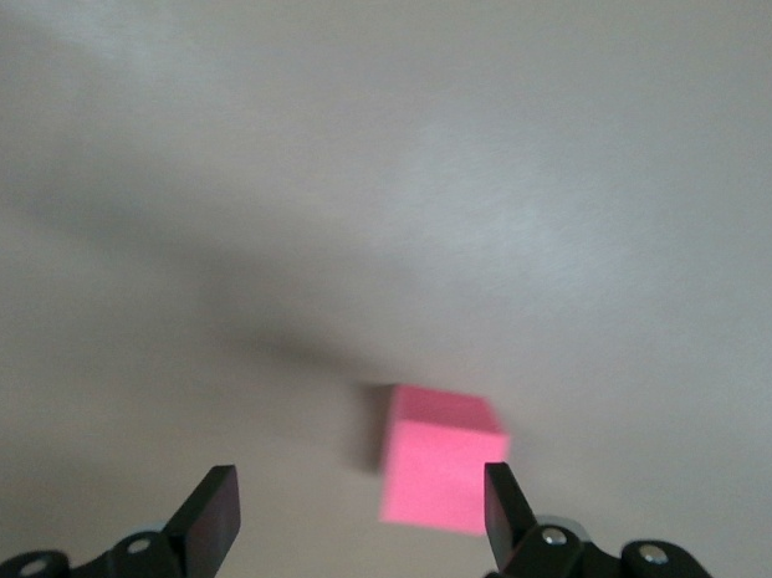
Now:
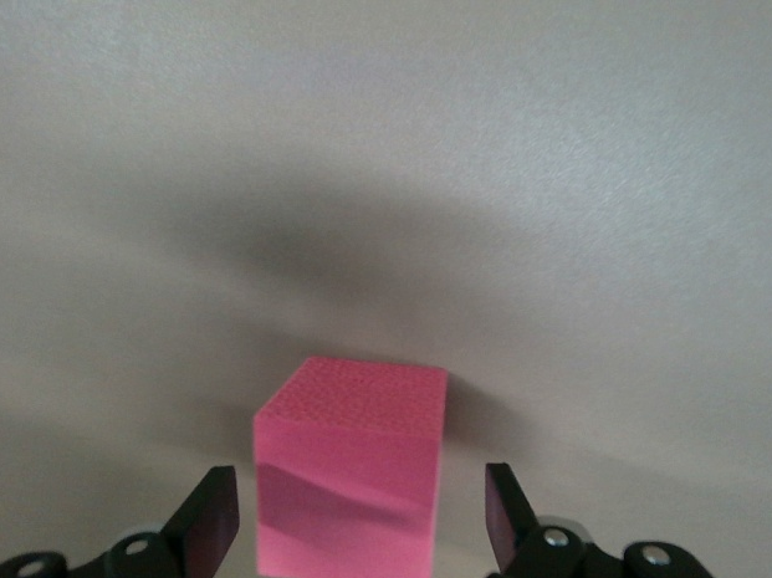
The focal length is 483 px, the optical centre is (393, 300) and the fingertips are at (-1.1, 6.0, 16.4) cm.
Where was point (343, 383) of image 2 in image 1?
[420, 401]
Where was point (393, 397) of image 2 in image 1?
[456, 412]
